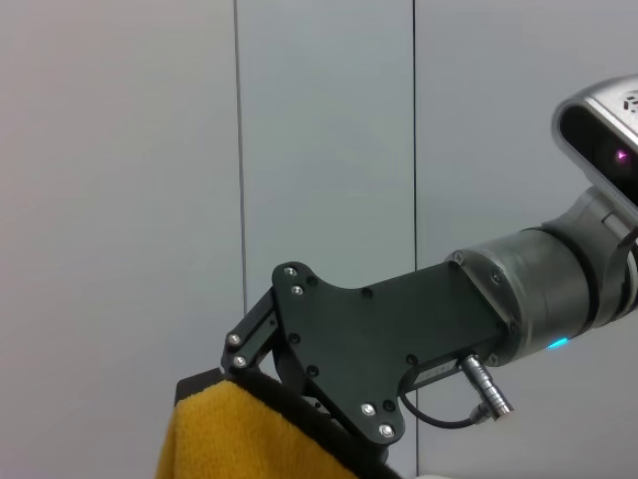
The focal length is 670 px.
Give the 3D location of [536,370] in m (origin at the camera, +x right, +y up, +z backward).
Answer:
(0.296, -0.179, -0.924)

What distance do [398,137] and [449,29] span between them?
0.553 feet

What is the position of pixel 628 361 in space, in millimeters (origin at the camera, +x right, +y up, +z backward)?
(404, -160, -891)

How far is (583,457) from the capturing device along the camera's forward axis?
91.8cm

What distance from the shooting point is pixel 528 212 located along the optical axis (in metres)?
0.907

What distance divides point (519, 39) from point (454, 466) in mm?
596

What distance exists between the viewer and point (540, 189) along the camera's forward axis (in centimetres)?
90.2

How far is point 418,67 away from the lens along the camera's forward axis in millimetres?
921

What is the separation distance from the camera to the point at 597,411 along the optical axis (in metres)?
0.907

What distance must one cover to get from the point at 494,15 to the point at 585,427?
0.562m

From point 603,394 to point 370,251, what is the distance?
0.368 meters

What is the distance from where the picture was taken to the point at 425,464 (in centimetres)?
97.9

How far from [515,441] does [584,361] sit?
14.6cm

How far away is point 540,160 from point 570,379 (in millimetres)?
296

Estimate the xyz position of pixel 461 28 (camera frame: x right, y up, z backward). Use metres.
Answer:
(0.189, 0.281, -0.902)

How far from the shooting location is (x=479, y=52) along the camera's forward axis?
90.0cm

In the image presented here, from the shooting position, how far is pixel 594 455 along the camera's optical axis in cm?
91.4

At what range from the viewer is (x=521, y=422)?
36.87 inches
